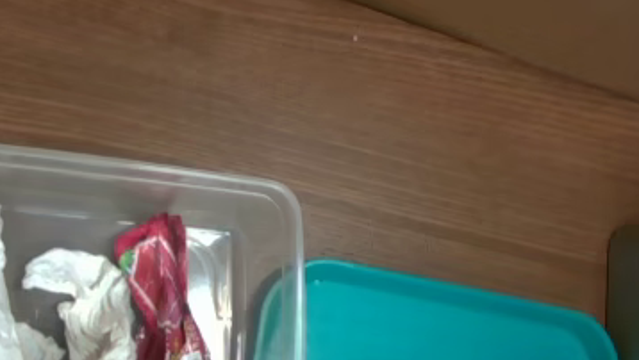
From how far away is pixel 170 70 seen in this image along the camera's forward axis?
41.9cm

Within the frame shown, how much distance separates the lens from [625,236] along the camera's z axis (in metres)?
0.526

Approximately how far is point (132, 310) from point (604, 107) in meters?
0.462

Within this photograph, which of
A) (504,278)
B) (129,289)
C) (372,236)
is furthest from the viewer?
(504,278)

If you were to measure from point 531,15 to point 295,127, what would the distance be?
0.201 metres

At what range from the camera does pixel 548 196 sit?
20.50 inches

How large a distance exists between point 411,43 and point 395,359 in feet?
0.845

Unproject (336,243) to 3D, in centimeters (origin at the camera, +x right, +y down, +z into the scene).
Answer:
(1.2, 4.8, 43.4)

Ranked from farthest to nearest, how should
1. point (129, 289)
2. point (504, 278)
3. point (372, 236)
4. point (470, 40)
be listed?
point (470, 40)
point (504, 278)
point (372, 236)
point (129, 289)

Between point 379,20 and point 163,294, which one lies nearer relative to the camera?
point 163,294

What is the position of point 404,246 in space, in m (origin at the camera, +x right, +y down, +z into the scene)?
(0.064, 0.053, 0.455)

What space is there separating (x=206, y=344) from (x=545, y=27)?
0.359m

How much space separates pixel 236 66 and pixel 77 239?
0.574ft

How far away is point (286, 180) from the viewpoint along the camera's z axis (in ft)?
1.418

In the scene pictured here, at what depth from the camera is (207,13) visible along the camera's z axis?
441mm

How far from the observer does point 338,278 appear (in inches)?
16.56

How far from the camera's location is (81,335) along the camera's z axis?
32.3 centimetres

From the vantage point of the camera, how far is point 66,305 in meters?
0.326

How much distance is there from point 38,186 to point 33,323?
0.084m

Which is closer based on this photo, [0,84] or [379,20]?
[0,84]

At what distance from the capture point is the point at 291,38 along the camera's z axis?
18.20 inches

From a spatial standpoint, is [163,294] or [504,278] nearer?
[163,294]

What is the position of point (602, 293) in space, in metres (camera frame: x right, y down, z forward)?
(0.242, 0.099, 0.518)
